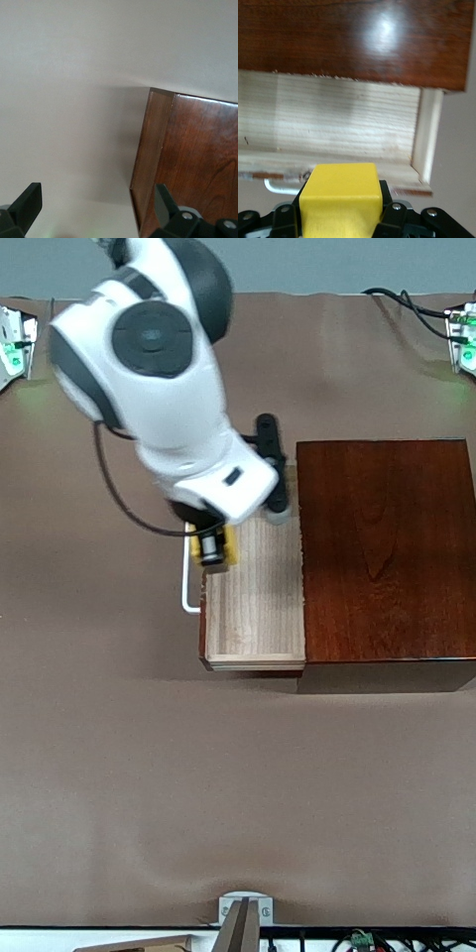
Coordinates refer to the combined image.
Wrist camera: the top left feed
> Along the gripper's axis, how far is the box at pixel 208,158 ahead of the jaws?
around 238 mm
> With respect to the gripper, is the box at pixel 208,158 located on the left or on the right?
right
